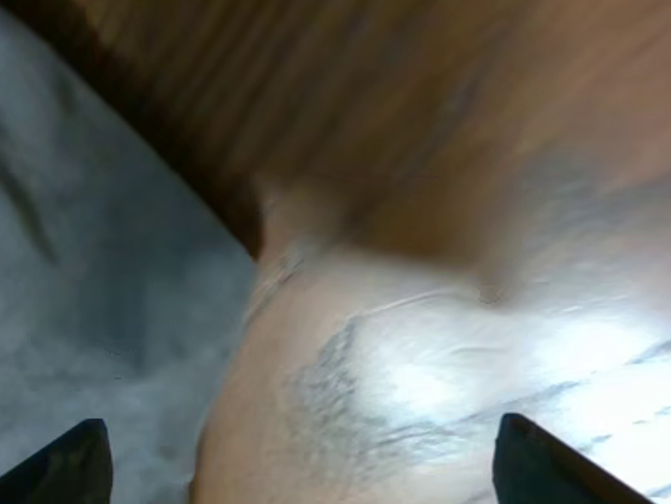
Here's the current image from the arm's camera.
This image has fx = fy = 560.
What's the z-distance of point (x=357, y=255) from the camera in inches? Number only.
4.8
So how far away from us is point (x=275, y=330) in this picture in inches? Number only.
5.1
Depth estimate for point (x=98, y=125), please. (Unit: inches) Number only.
4.6
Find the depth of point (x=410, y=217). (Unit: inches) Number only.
4.6
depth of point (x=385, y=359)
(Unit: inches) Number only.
5.0
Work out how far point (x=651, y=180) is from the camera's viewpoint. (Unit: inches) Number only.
4.3
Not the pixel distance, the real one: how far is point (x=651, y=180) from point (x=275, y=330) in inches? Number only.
3.3
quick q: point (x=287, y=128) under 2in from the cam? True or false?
false
